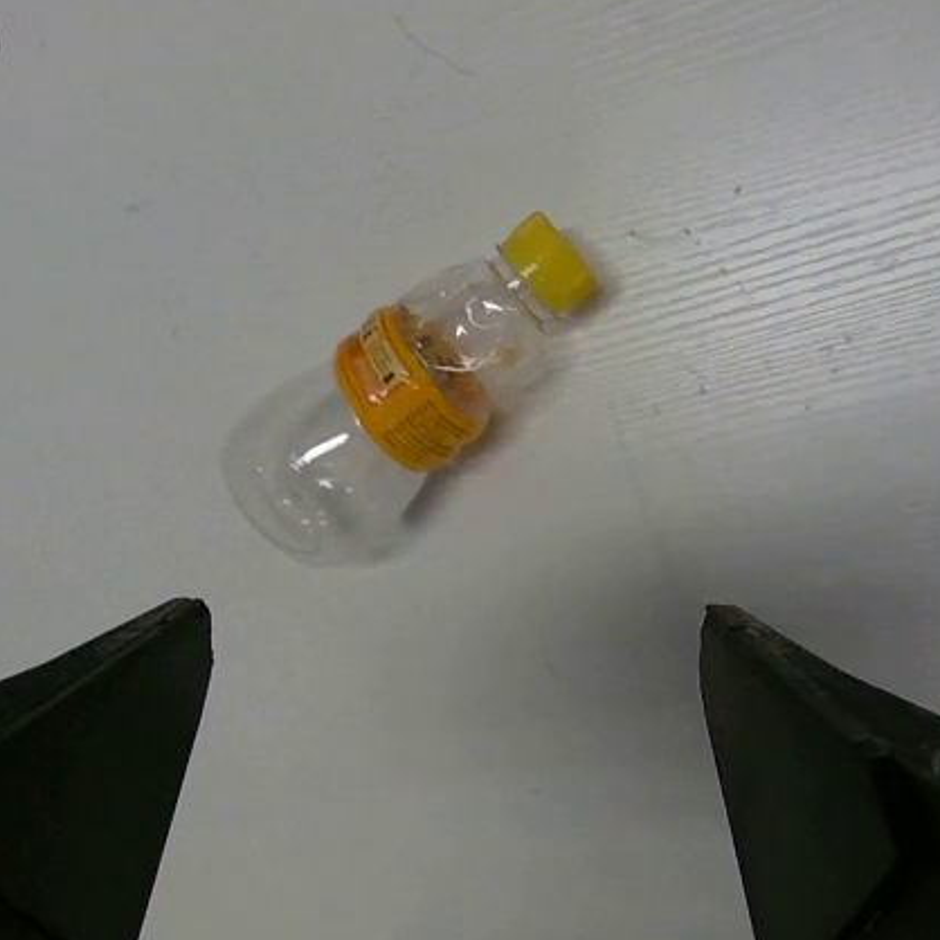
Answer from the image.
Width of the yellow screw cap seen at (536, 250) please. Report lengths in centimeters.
About 1.8 centimeters, judging by the image.
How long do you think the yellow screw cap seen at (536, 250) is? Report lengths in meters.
0.033 meters end to end.
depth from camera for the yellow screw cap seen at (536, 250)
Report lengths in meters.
The depth is 0.285 meters.
